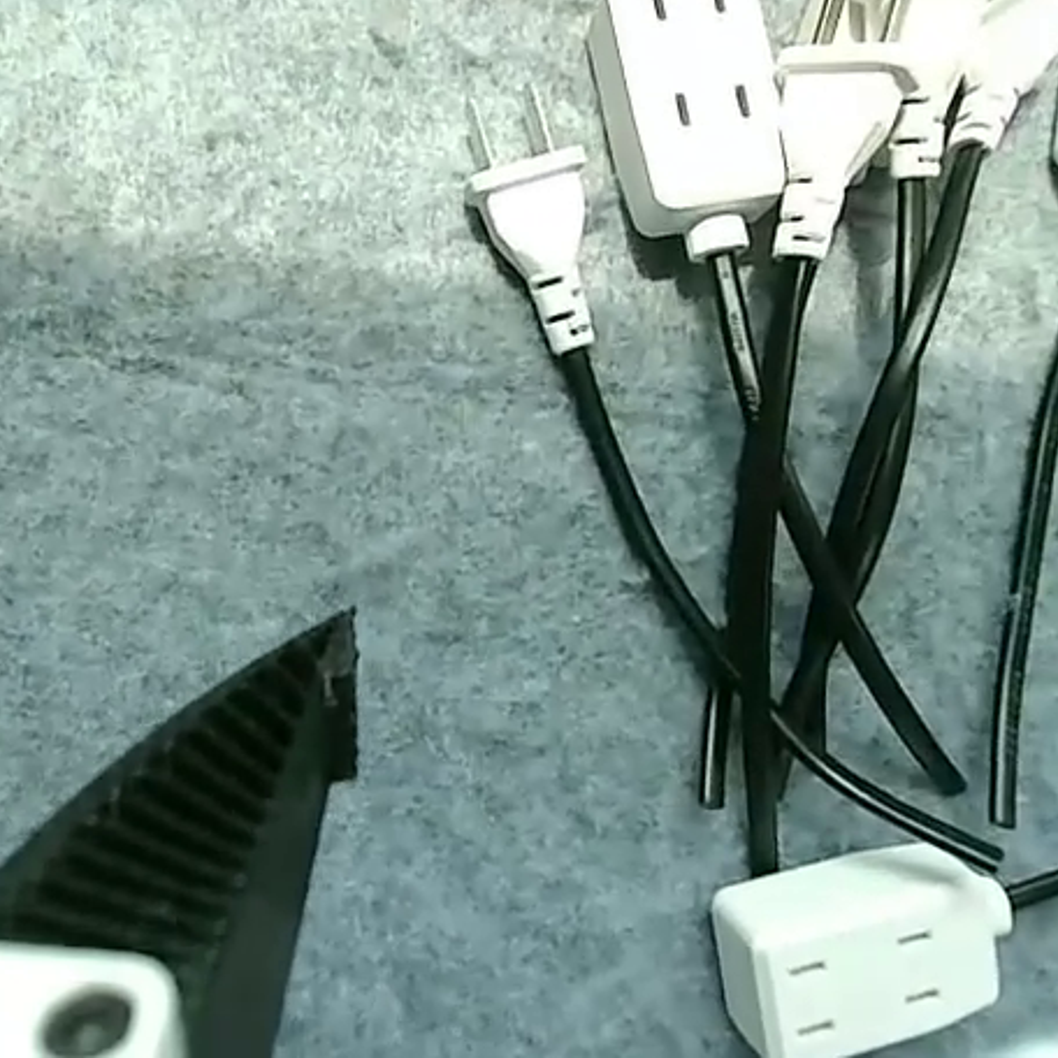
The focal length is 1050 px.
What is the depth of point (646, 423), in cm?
21.2
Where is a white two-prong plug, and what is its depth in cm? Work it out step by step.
Location: (527, 200)
Edges: (484, 224), (584, 219)
Span in the image = √((584 - 484)² + (224 - 219)²) = 100 px
Actual span ≈ 1.9 cm
Depth = focal length × actual span / span in the image = 1050 × 1.9 / 100 = 19.9 cm
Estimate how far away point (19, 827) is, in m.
0.201
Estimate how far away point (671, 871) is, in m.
0.209
